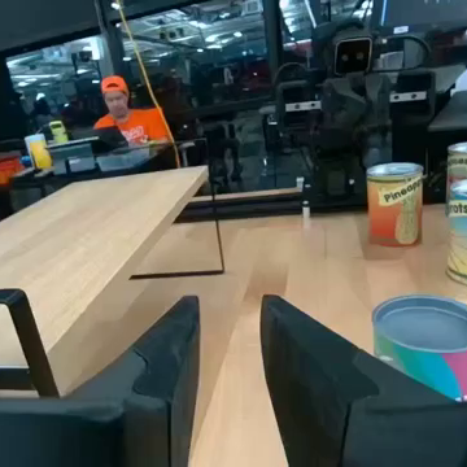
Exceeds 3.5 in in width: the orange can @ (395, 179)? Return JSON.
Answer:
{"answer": false}
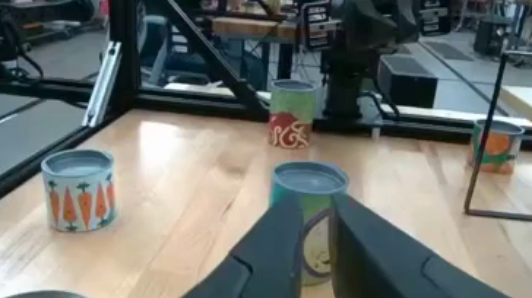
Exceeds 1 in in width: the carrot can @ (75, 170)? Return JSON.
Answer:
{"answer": true}
